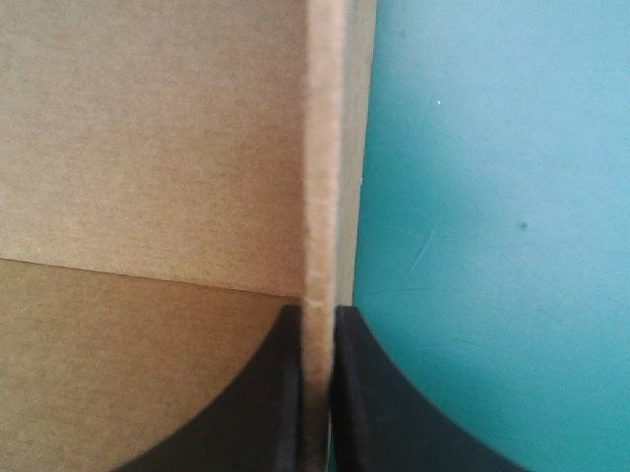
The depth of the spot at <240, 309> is 19.8 cm.
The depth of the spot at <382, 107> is 19.2 cm.
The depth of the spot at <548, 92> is 18.2 cm.
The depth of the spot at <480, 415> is 21.1 cm.
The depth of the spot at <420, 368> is 21.1 cm.
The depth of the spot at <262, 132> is 19.3 cm.
